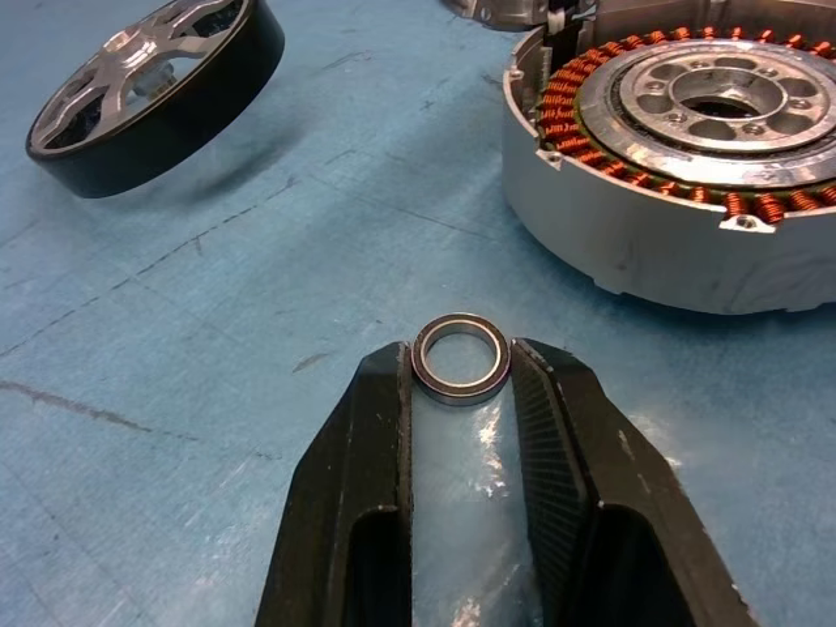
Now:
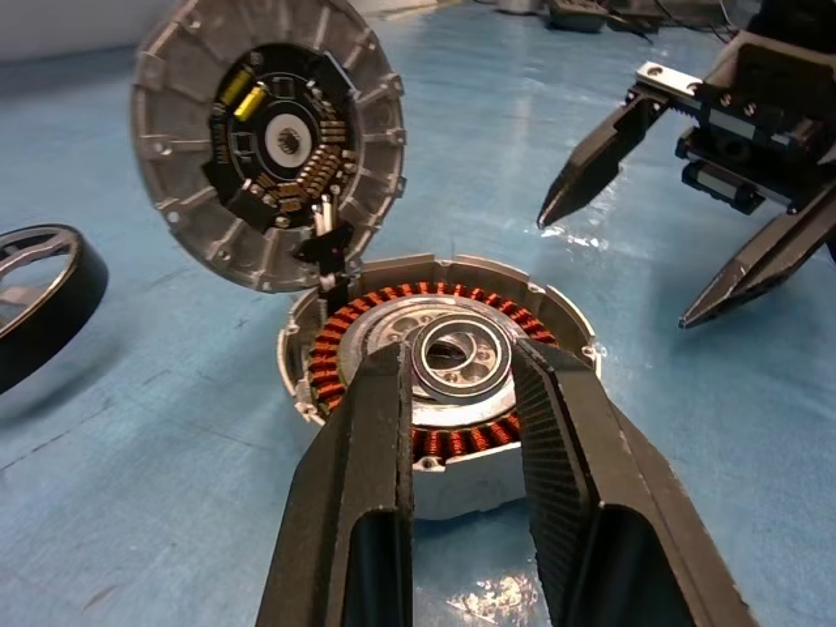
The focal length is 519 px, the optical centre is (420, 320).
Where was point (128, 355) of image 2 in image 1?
[308, 136]
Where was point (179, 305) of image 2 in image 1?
[356, 87]
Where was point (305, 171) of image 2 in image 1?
out of view
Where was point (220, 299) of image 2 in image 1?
[401, 81]
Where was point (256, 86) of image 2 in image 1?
out of view
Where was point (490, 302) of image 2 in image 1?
[793, 45]
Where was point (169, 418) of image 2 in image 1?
[358, 197]
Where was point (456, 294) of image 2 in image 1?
[735, 38]
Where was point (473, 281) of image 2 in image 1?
[758, 26]
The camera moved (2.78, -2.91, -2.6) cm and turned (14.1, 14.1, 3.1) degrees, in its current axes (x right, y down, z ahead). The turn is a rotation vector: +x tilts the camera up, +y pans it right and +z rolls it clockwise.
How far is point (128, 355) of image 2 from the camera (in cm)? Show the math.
Same point in image 1: (308, 136)
Lens distortion: small
Without the rotation = (308, 136) rotated by (-14.1, -14.1, -3.1) degrees = (167, 271)
Parallax in y = 271 - 355 = -84 px
Pixels from centre = 271 - 320 = -49 px
Depth = (focal length * move down - pixels from centre * move ahead) / parallax = (519 * (-2.91) - (-49) * (-2.6)) / (-84) = (-1510.29 - 127.4) / (-84) = -1637.69 / (-84) = 19.5 cm
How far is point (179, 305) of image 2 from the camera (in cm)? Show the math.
Same point in image 1: (356, 87)
Lens distortion: small
Without the rotation = (356, 87) rotated by (-14.1, -14.1, -3.1) degrees = (220, 226)
Parallax in y = 226 - 305 = -79 px
Pixels from centre = 226 - 320 = -94 px
Depth = (focal length * move down - pixels from centre * move ahead) / parallax = (519 * (-2.91) - (-94) * (-2.6)) / (-79) = (-1510.29 - 244.4) / (-79) = -1754.69 / (-79) = 22.2 cm
